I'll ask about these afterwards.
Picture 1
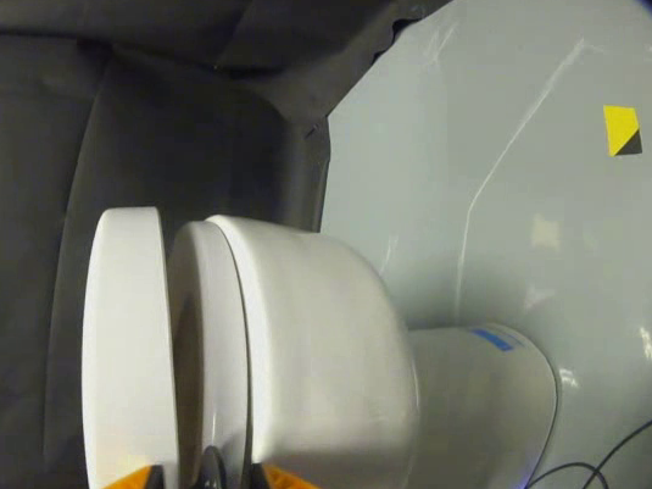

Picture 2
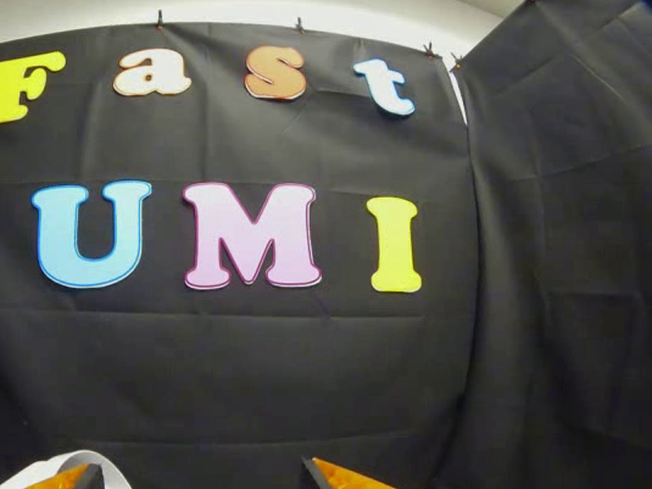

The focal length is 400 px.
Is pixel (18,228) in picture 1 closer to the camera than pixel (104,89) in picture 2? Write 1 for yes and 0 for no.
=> 1
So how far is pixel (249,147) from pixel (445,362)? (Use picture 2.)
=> 87.5 cm.
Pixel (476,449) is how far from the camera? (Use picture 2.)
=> 99.2 cm.
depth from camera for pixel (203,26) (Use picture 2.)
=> 119.4 cm.
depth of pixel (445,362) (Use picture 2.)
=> 107.8 cm.
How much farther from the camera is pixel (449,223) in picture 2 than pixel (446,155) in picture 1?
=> 73.5 cm.
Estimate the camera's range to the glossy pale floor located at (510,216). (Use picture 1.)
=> 37.0 cm.
